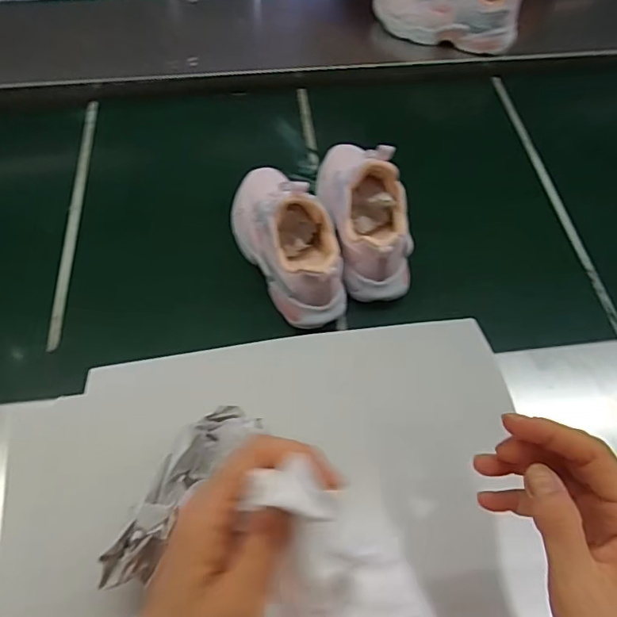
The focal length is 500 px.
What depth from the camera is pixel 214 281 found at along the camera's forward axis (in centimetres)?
67.5

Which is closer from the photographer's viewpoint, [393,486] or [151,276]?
[393,486]

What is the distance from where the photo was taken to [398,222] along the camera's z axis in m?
0.557

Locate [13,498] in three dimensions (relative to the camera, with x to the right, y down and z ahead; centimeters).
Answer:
(-21.5, 13.8, 36.7)

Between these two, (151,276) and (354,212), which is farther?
(151,276)

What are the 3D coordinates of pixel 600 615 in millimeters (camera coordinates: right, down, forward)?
(126, 132, 218)

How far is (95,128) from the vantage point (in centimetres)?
71.9

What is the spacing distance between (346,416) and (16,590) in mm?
259

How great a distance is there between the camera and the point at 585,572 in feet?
0.732

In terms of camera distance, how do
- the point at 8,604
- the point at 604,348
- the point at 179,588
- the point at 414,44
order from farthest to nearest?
1. the point at 414,44
2. the point at 604,348
3. the point at 8,604
4. the point at 179,588

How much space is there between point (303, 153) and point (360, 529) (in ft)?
1.647

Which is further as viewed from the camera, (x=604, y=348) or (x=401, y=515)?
(x=604, y=348)

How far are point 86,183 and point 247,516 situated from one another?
0.574 metres

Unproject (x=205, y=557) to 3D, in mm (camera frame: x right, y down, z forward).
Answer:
(-43, 104, 211)

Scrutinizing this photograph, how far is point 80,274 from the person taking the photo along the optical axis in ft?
2.031

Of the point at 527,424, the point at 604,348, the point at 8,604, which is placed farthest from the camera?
the point at 604,348

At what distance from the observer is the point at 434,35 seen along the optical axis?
0.777m

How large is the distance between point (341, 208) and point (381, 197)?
0.150 ft

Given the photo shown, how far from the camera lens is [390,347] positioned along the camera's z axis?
423 millimetres

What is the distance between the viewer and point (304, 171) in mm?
679

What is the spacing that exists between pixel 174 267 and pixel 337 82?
403 millimetres

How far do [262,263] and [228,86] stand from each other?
0.357 m

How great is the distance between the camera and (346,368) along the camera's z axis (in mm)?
419
